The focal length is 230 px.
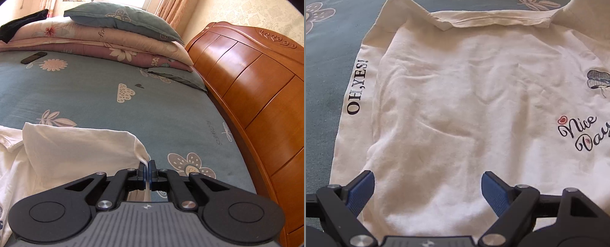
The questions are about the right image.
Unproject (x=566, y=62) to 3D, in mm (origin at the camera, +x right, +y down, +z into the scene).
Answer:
(174, -94, 315)

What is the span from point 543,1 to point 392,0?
365 mm

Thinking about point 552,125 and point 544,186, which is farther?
point 552,125

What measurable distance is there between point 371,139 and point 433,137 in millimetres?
63

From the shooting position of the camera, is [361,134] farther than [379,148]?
Yes

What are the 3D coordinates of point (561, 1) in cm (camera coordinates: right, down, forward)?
(28.2, -31.3, 48.2)

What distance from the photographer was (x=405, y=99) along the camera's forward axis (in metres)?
0.21

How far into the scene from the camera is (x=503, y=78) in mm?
277

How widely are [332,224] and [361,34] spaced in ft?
1.10

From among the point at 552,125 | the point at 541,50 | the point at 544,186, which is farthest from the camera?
the point at 541,50

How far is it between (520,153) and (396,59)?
17.1 cm

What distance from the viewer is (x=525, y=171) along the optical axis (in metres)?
0.20

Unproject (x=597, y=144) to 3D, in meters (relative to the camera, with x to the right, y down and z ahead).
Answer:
(0.166, 0.024, 0.227)

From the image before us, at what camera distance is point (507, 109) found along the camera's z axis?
24.6 centimetres

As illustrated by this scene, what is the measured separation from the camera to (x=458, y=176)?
18.9 cm

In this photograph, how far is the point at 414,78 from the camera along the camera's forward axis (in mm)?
232

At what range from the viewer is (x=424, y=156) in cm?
18.5

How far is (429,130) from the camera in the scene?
7.92 inches

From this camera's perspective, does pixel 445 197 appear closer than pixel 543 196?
No

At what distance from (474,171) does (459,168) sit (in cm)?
1.4

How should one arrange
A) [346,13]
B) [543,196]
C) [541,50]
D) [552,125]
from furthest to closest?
[346,13]
[541,50]
[552,125]
[543,196]

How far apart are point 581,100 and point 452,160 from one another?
19.8cm

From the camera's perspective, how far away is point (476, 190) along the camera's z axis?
0.18m
